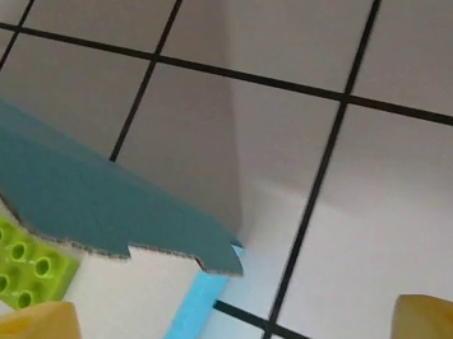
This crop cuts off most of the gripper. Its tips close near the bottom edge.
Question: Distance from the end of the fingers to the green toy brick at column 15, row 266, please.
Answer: 17.5 cm

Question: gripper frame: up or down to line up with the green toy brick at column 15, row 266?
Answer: down

